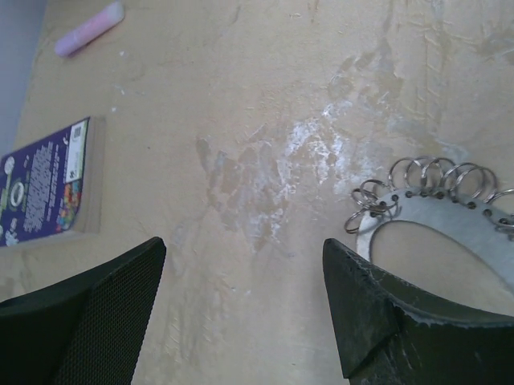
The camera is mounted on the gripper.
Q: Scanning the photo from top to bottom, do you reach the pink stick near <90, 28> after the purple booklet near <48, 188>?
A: no
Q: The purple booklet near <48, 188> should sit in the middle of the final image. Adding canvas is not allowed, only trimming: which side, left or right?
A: right
